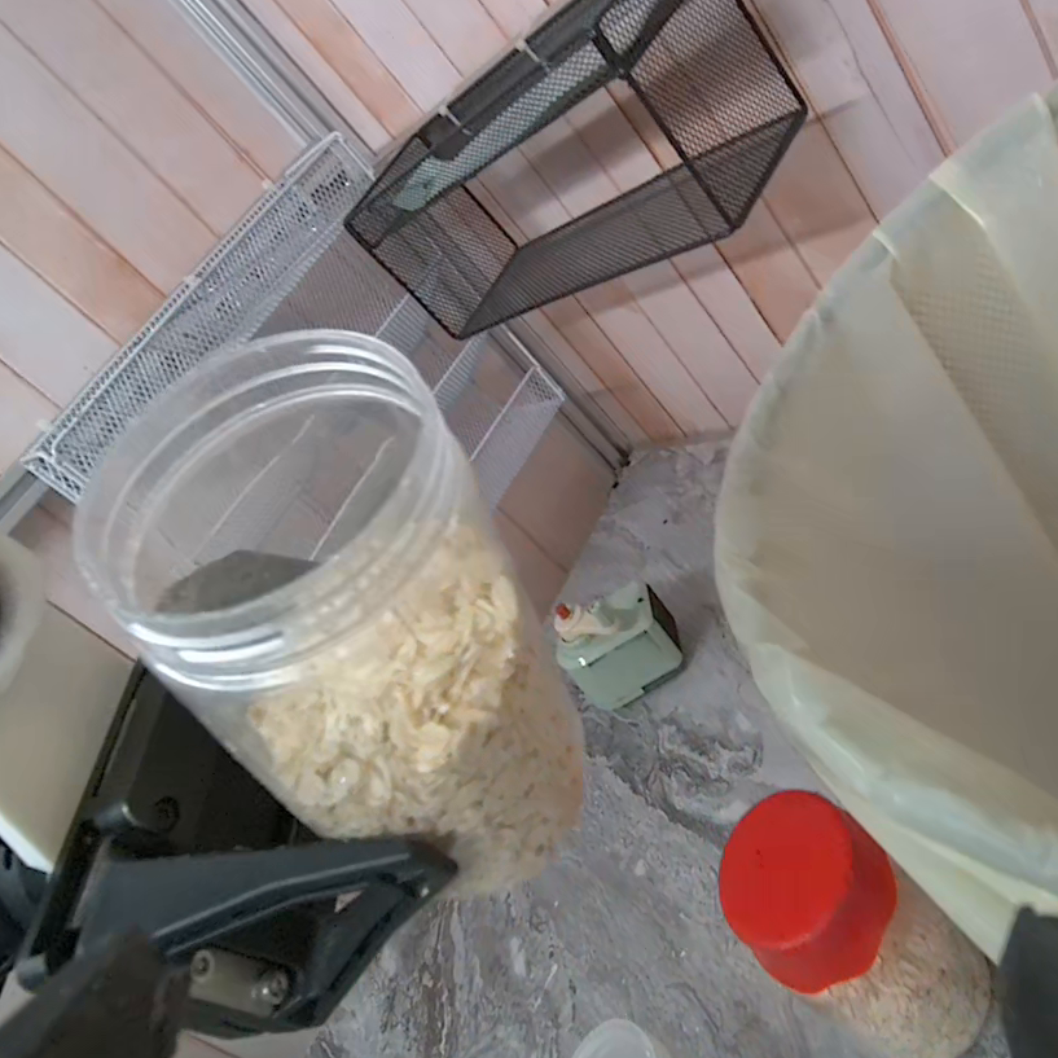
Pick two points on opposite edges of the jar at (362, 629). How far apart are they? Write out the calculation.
True span ≈ 12.7 cm
Edge pixels: (182, 380), (536, 870)
Span in the image = √((536 − 182)² + (870 − 380)²) = 604 px
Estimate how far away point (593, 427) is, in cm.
96.0
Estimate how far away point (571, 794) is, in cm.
20.6
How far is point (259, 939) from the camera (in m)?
0.201
